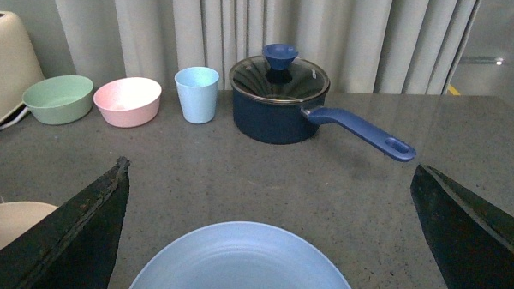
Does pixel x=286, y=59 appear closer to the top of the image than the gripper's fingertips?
yes

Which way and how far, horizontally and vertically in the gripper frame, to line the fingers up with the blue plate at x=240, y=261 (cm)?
left: 0.8 cm and down: 27.0 cm

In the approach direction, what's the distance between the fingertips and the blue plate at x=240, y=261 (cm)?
15.6 cm

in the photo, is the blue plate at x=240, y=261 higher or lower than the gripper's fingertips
lower

